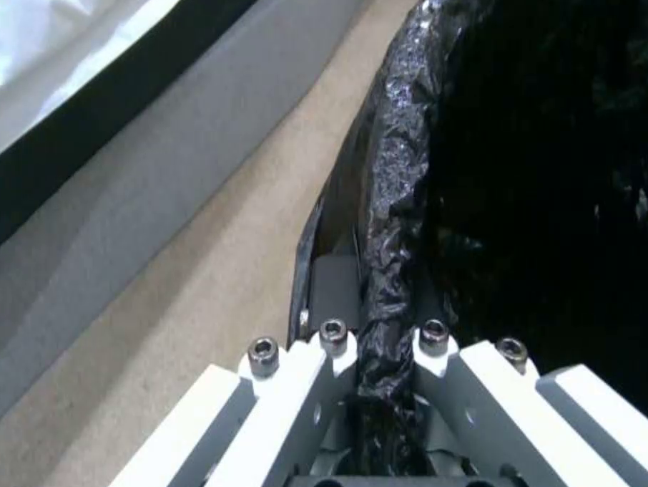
Q1. Find the distance between point x=63, y=331 and the camera. Give it in centimeters. Number only.
A1. 52.0

Q2. Find the distance between point x=49, y=374 and the camera. Give it in centimeters. Number only.
A2. 51.6

Q3. Find the distance between point x=89, y=193 and the camera. Give it in centimeters. Number only.
A3. 48.6

Q4. Find the distance between point x=219, y=176 and the camera. Give it in centimeters. Number only.
A4. 66.6

Q5. Find the distance between point x=200, y=228 and the camera. Give it in centimeters. Number only.
A5. 63.2

